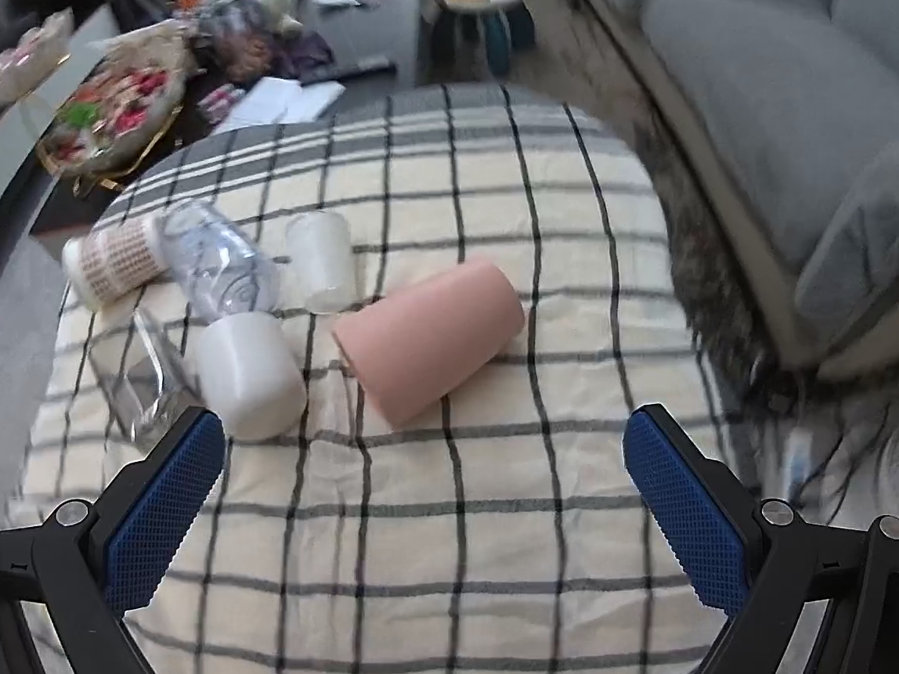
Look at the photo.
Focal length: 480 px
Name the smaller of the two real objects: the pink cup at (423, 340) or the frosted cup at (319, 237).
The frosted cup.
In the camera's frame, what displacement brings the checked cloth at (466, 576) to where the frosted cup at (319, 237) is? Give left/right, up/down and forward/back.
0.102 meters to the left; 0.205 meters up; 0.107 meters forward.
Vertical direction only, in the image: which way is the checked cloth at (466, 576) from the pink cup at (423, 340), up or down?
Down.
